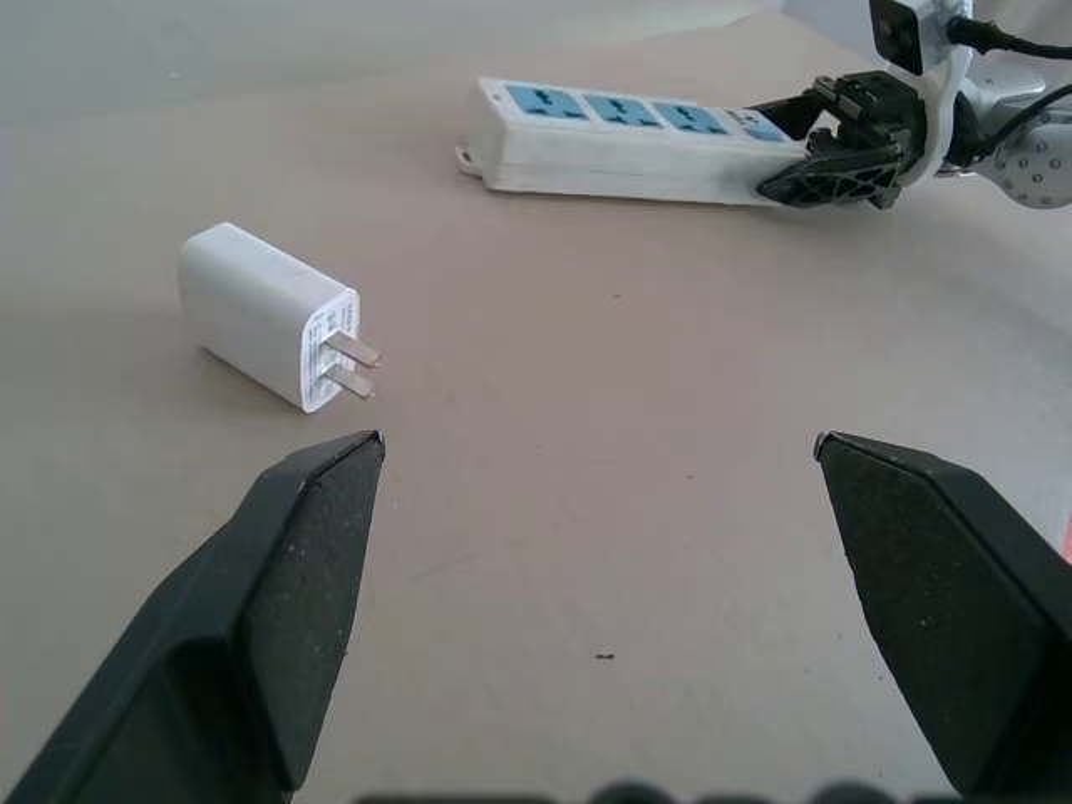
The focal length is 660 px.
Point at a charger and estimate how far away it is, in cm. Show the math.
Location: (270, 340)
Opposite edges: (179, 257), (353, 366)
Span in pixels = √((353 − 179)² + (366 − 257)²) = 205 px
Real span ≈ 5.9 cm
Distance from the camera = focal length × real span / span in pixels = 660 × 5.9 / 205 = 19.0 cm
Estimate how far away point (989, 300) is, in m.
0.384
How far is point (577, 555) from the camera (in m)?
0.200
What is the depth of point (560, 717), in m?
0.166
